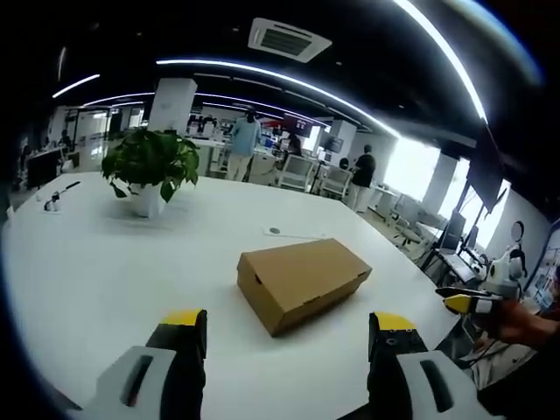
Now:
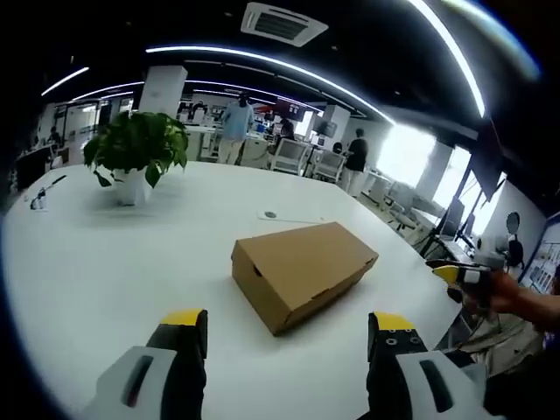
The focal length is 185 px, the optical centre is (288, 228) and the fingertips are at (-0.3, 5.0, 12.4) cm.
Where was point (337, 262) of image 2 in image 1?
[331, 273]
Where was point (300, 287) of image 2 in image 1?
[295, 294]
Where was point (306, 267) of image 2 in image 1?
[302, 277]
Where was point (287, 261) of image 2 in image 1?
[285, 272]
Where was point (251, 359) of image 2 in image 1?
[250, 358]
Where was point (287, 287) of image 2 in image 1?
[283, 293]
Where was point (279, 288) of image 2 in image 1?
[276, 294]
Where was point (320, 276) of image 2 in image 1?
[314, 285]
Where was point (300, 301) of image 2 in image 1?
[293, 305]
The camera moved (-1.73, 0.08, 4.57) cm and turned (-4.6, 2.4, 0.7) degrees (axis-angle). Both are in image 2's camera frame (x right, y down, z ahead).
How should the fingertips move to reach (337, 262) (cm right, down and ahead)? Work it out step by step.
In image 1: (331, 273)
Lens distortion: small
Without the rotation = (331, 273) rotated by (4.6, -2.4, -0.7) degrees = (323, 257)
Shift in x = 323 - 337 = -14 px
Pixels from centre = 323 - 288 = 35 px
Depth = (focal length × move right - pixels from centre × move ahead) / shift = (185 × (-1.73) - 35 × 4.57) / (-14) = (-320.05 - 159.95) / (-14) = -480 / (-14) = 34.3 cm
Right of the camera ≈ 9.4 cm
Down from the camera ≈ 6.5 cm
From the fingertips = (right, down, depth) - fingertips = (9.4, 6.5, 34.3) - (-0.3, 5.0, 12.4) = (9.7, 1.5, 21.9) cm
Would closing now pinch that exact spot? no
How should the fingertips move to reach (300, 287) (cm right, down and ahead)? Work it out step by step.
In image 1: (295, 294)
Lens distortion: small
Without the rotation = (295, 294) rotated by (4.6, -2.4, -0.7) degrees = (288, 278)
Shift in x = 288 - 300 = -12 px
Pixels from centre = 288 - 288 = 0 px
Depth = (focal length × move right - pixels from centre × move ahead) / shift = (185 × (-1.73) - 0 × 4.57) / (-12) = (-320.05 - 0) / (-12) = -320.05 / (-12) = 26.7 cm
Right of the camera ≈ 1.8 cm
Down from the camera ≈ 8.9 cm
From the fingertips = (right, down, depth) - fingertips = (1.8, 8.9, 26.7) - (-0.3, 5.0, 12.4) = (2.1, 3.9, 14.3) cm
Would closing now pinch that exact spot? no
